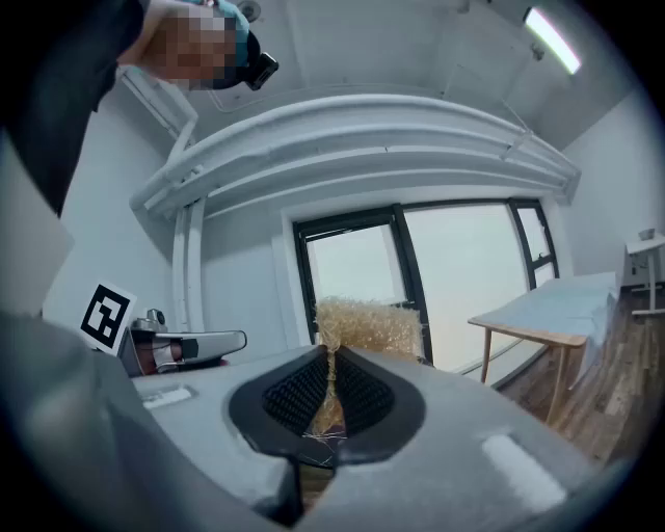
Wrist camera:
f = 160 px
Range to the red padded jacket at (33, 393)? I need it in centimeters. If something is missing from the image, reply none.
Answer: none
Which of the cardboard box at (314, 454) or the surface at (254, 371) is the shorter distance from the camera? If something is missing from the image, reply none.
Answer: none
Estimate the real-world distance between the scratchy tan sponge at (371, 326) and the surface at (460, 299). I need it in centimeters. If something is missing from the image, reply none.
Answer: About 161.6 centimeters apart.
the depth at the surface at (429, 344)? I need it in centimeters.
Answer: It's 109.4 centimeters away.
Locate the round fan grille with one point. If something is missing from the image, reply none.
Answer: none
